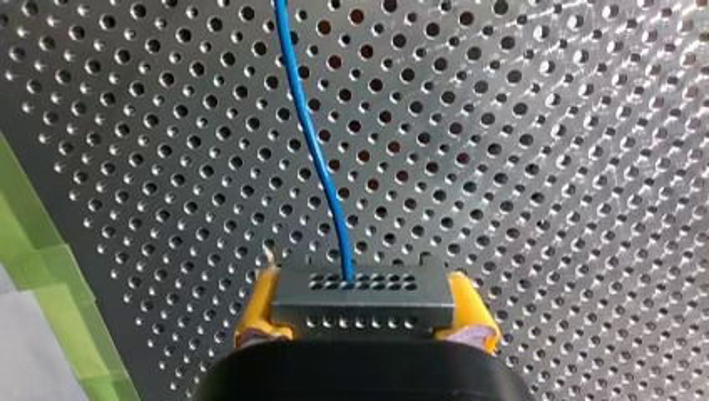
**Question:** What's the range from the camera to pixel (313, 92)?
**Answer:** 308 mm

**Question:** Distance between pixel (621, 111) and pixel (313, 92) please
**Answer:** 190 mm

**Question:** Not the pixel distance, the real one: how far is pixel (137, 291) from pixel (514, 234)?
**Answer:** 266 mm

**Question:** I'd like the distance from the camera to pixel (621, 111).
**Answer:** 313 mm

**Question:** Say the depth of pixel (611, 199).
**Answer:** 330 mm

**Question:** How far is pixel (136, 298) from where the picture was taken?
**Answer:** 360 mm

